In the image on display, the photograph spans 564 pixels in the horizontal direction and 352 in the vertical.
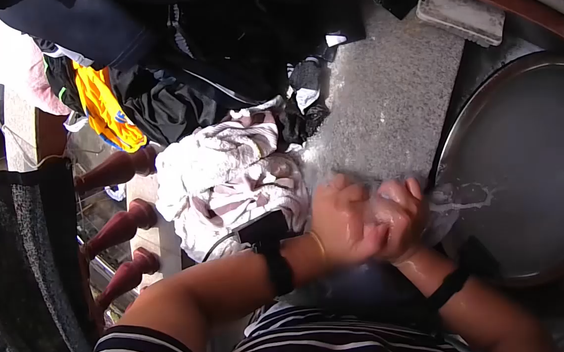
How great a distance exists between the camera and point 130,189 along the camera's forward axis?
1.163 m

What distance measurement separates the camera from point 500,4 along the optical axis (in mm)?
271

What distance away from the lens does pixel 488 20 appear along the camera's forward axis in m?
0.328

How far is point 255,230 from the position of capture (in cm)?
37.3

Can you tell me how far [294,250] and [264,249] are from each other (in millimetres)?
40

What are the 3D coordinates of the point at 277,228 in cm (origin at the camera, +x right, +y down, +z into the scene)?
(-0.7, 6.5, 37.6)

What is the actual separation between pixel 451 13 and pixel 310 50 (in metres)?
0.218

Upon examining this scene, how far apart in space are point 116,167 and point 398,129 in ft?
2.904

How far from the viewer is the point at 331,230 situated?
0.388 m

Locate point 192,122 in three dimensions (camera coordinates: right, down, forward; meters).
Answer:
(-0.119, -0.067, 0.386)

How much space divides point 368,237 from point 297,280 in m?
0.111

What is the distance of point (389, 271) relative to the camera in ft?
1.350

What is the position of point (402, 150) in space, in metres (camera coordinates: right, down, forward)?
(0.178, -0.037, 0.429)

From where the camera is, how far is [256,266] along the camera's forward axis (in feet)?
1.169

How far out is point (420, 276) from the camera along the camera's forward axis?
0.375 metres

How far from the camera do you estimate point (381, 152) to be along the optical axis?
43.7cm
